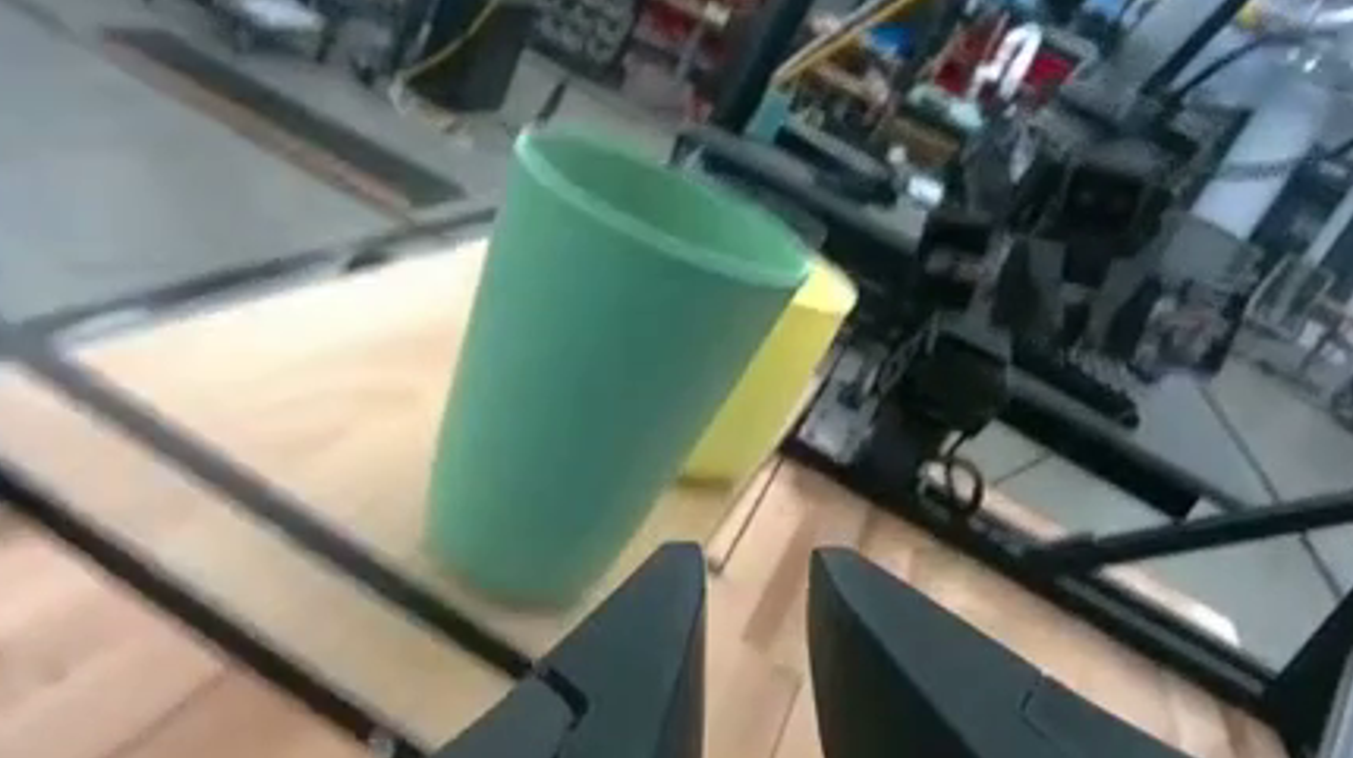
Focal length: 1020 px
Quick check: the green cup near (640, 268) wider than 20 centimeters? Answer in JSON.
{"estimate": false}
Roughly how long would you say the green cup near (640, 268) is? Answer in cm. Answer in JSON.
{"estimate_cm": 14}
Give me the depth of the green cup near (640, 268). Answer in cm. Answer in JSON.
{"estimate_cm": 25}
